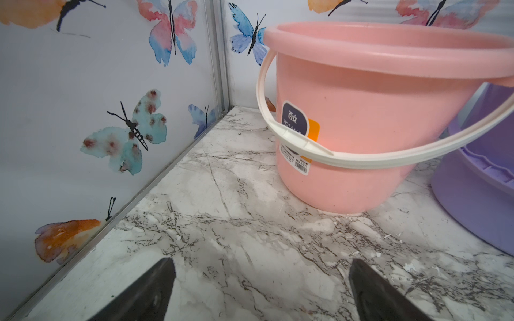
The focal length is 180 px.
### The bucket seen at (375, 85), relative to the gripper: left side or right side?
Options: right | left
right

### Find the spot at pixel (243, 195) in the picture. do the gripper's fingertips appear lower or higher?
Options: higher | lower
lower

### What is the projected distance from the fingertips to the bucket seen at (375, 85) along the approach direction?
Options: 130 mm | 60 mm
60 mm

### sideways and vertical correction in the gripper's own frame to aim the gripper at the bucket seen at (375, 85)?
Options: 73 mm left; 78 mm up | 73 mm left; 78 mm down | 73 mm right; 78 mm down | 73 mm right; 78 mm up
73 mm right; 78 mm up

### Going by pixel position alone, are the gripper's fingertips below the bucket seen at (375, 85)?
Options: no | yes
yes

